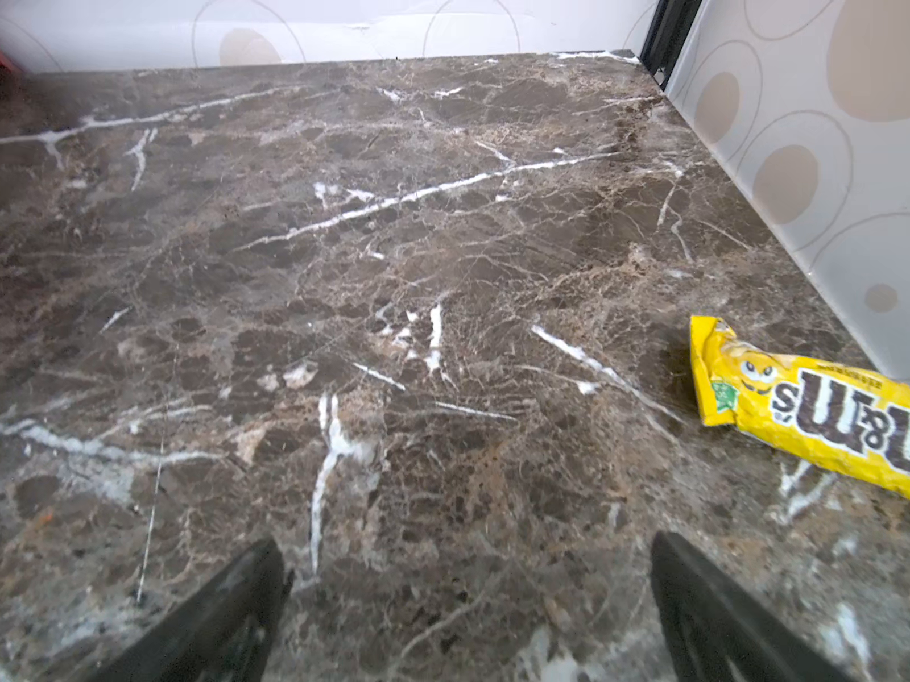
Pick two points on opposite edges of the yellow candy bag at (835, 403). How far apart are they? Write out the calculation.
Actual size: about 4.2 cm
Endpoints: (812, 462), (850, 367)
Size in pixels = sqrt((850 - 812)^2 + (462 - 367)^2) = 102 px
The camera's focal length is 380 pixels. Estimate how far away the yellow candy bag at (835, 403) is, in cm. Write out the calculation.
Distance from the camera = focal length * actual size / size in pixels = 380 * 4.2 / 102 = 15.6 cm
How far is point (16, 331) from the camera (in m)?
0.199
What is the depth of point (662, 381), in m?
0.195
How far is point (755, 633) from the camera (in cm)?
6.4
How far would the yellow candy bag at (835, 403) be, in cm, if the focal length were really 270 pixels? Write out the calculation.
Distance from the camera = focal length * actual size / size in pixels = 270 * 4.2 / 102 = 11.1 cm
